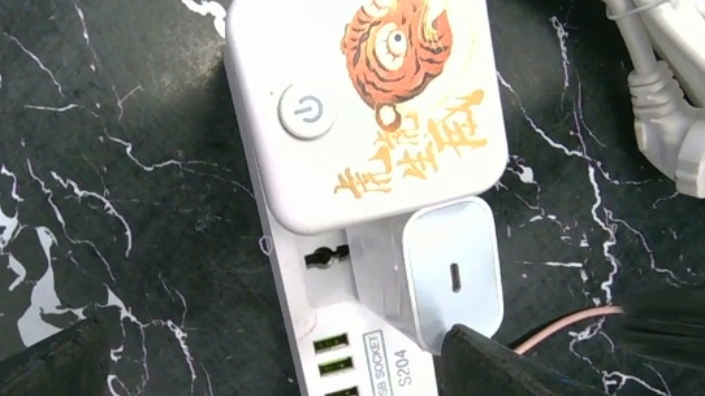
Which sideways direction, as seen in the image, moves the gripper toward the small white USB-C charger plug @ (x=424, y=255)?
Right.
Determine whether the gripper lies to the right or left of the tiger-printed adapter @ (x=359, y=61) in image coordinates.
Left.
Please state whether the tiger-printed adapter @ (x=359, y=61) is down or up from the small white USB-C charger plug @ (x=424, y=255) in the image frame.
Up.
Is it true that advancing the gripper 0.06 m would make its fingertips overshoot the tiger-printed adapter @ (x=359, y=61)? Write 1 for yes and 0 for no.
1
